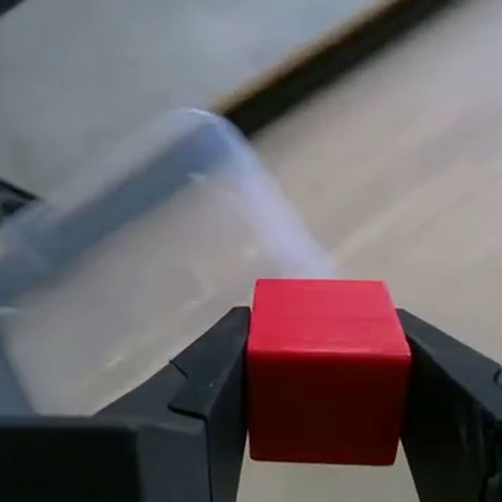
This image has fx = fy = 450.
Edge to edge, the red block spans 29 mm.
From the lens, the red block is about 81 mm away.
